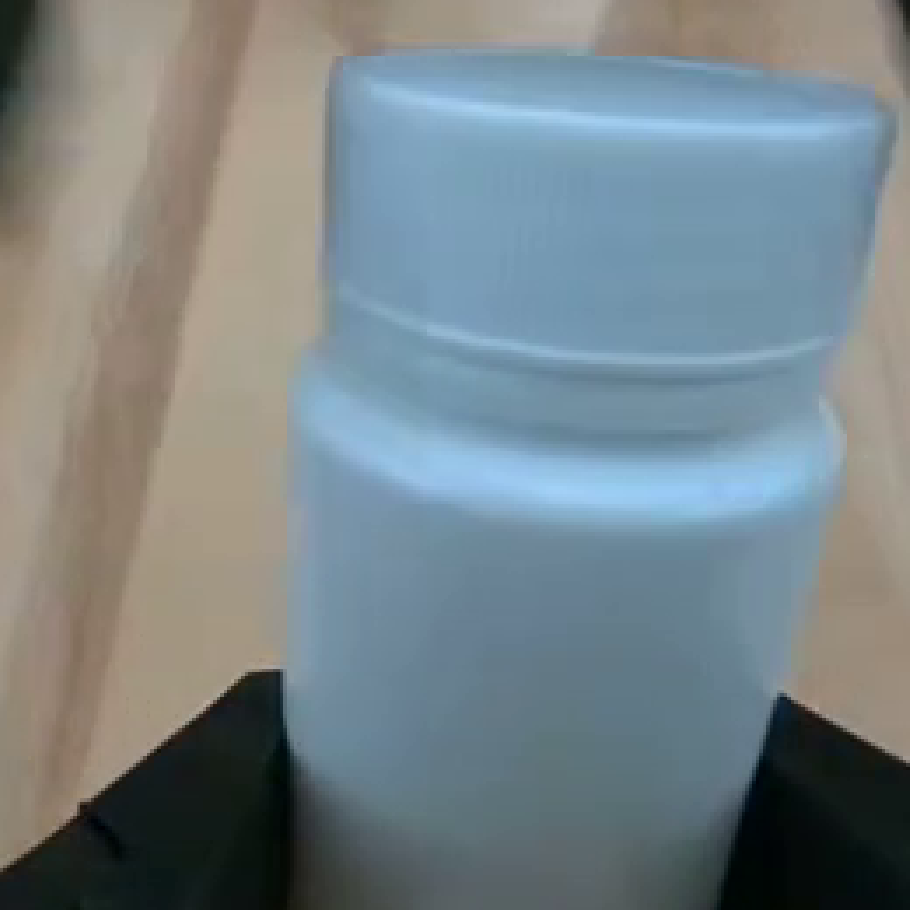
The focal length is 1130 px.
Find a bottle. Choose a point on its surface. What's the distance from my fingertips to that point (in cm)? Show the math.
Where the fingertips would meet: pixel (485, 717), depth ~ 10.9 cm
Bottle: pixel (600, 215), depth ~ 6.2 cm
Forward = object depth - fingertip depth = 6.2 - 10.9 = -4.7 cm
Right of the fingertips ~ 0.2 cm
Down from the fingertips ~ -3.6 cm
Total distance = sqrt(forward**2 + right**2 + down**2) = sqrt((-4.7)**2 + 0.2**2 + (-3.6)**2) = 5.9 cm
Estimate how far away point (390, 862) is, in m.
0.08
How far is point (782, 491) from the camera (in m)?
0.07
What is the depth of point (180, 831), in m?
0.07
